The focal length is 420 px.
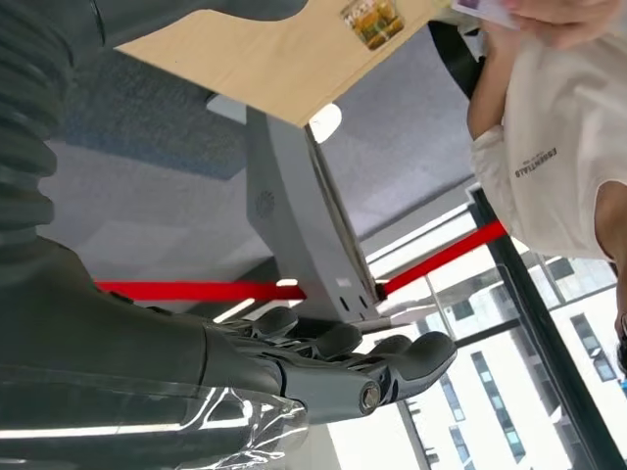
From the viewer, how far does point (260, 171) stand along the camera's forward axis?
1.469 meters

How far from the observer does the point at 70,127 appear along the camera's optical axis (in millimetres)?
1623

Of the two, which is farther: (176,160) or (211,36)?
(176,160)

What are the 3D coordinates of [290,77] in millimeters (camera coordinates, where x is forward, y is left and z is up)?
(579, 30, 214)

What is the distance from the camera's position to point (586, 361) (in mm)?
2911

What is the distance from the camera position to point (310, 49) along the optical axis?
1.777 ft

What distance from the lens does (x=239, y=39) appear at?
0.497m

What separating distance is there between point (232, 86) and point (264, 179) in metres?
0.898

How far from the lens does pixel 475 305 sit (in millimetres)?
3600

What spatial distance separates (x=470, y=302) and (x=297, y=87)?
11.313 ft

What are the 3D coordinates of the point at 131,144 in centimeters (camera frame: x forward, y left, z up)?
(179.8, 75.1, 37.6)

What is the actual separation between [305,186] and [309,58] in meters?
0.929

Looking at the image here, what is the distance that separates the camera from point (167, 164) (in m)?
1.997

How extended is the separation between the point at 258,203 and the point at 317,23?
983mm

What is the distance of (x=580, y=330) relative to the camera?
2969mm

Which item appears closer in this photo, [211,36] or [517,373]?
[211,36]

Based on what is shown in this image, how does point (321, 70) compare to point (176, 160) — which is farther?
point (176, 160)
